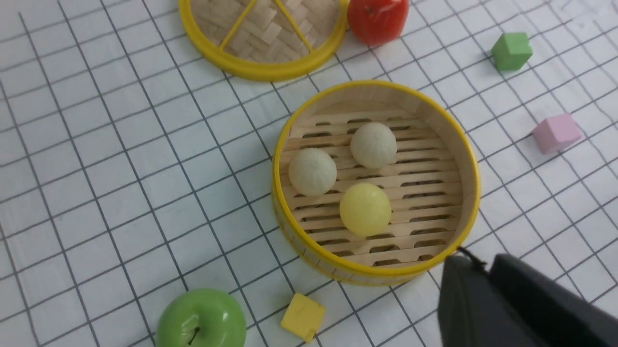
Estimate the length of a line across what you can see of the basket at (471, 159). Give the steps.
Actual span ≈ 22.1 cm
Opposite edges: (272, 183), (479, 183)
Apparent span = 479 - 272 = 207 px
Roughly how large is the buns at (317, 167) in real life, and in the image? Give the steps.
Actual span ≈ 5.0 cm
Opposite edges: (294, 188), (330, 156)
Apparent span = √((330 - 294)² + (188 - 156)²) = 48 px
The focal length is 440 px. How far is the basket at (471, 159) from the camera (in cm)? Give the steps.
Distance from the camera = focal length × actual span / apparent span = 440 × 22.1 / 207 = 47.0 cm
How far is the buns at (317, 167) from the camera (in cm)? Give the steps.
Distance from the camera = focal length × actual span / apparent span = 440 × 5.0 / 48 = 45.8 cm
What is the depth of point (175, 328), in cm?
37.6
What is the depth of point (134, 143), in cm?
50.7
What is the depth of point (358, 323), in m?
0.458
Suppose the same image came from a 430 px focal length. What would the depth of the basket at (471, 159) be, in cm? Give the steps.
Distance from the camera = focal length × actual span / apparent span = 430 × 22.1 / 207 = 45.9 cm
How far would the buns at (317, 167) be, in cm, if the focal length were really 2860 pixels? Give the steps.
Distance from the camera = focal length × actual span / apparent span = 2860 × 5.0 / 48 = 297.9 cm
